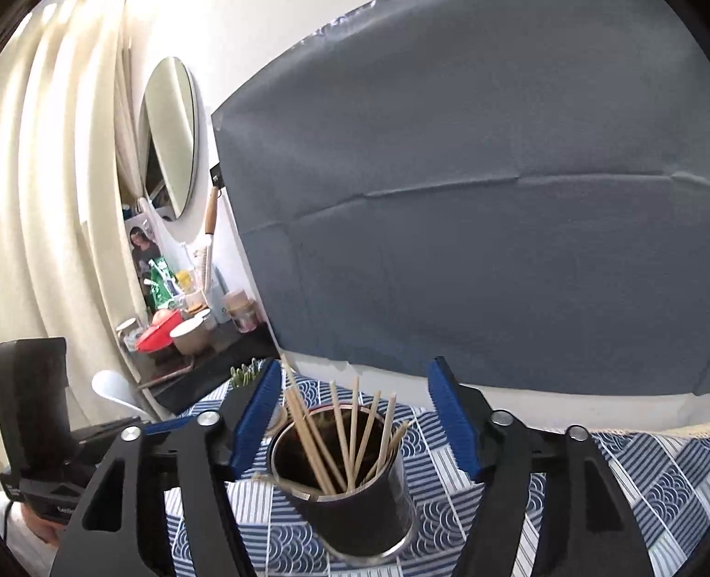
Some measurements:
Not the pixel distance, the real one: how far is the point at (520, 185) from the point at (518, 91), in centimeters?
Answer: 11.5 cm
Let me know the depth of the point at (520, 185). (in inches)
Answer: 10.7 in
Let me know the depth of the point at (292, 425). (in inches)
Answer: 8.8 in
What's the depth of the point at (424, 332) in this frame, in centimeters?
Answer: 43.6 cm
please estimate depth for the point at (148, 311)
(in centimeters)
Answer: 96.6 cm
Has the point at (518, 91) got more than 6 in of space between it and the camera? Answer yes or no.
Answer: yes
